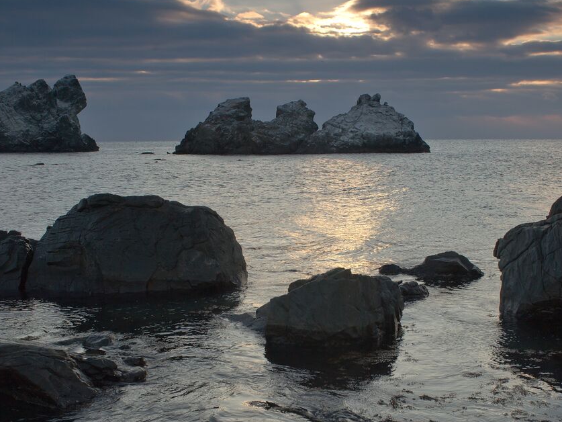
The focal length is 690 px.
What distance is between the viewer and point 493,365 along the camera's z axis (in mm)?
16080

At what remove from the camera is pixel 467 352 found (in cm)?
1721

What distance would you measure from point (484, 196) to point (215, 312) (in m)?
46.3

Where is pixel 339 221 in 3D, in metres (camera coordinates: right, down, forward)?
(4.02, 0.72, 46.96)

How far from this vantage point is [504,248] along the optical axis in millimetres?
22347

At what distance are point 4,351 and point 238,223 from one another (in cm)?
3216

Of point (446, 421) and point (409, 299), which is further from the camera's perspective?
point (409, 299)

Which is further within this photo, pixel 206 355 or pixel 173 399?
pixel 206 355

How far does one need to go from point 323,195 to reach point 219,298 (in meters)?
43.0

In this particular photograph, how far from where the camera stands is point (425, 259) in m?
28.3

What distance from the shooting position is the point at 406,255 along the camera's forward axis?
32.7m

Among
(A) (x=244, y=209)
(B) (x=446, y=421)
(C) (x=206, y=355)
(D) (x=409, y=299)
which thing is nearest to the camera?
(B) (x=446, y=421)

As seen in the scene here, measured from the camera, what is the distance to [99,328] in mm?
20592

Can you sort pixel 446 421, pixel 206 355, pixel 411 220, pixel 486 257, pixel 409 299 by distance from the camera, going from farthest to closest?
pixel 411 220 → pixel 486 257 → pixel 409 299 → pixel 206 355 → pixel 446 421

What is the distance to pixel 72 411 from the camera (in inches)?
539

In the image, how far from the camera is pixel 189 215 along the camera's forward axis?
1038 inches

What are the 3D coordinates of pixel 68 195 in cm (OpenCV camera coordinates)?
(-2001, -141, 6688)

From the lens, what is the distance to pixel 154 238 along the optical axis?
25940 millimetres

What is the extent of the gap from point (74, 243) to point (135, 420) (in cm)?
1407

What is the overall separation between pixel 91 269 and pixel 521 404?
55.7ft

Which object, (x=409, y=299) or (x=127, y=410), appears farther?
(x=409, y=299)

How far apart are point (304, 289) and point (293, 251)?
1560 cm

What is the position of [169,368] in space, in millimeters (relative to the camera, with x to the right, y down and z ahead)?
(-2652, 3767, 16466)
